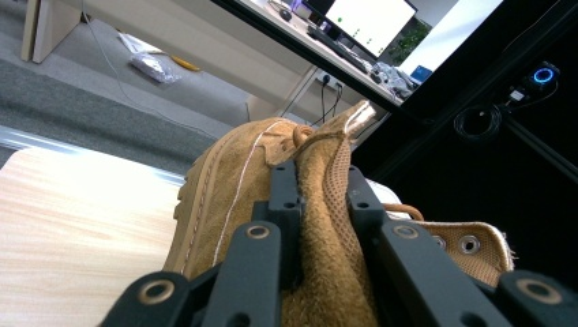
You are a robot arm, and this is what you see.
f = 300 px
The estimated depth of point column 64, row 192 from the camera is 0.36 m.
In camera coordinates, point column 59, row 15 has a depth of 1.36 m.
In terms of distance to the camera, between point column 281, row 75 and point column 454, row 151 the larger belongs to point column 281, row 75.
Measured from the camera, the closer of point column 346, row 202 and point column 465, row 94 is point column 346, row 202.
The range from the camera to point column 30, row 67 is 1.30 m.
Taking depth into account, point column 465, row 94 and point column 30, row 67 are 1.86 m apart.
